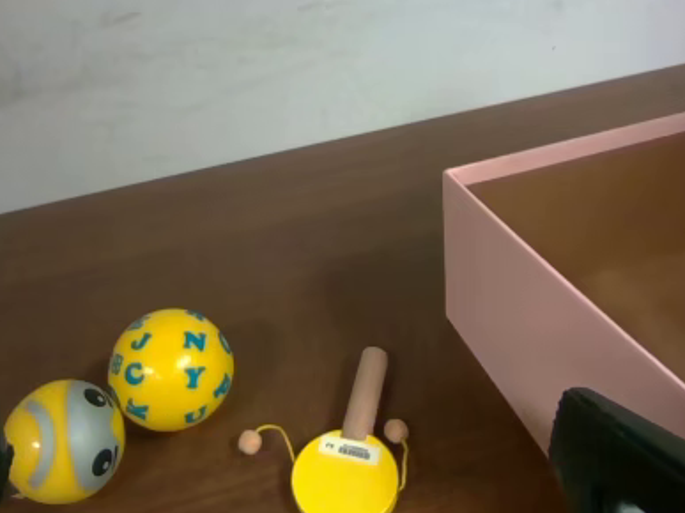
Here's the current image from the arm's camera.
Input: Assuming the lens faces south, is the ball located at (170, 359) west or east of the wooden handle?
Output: East
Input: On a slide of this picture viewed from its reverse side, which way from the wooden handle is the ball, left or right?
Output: Right
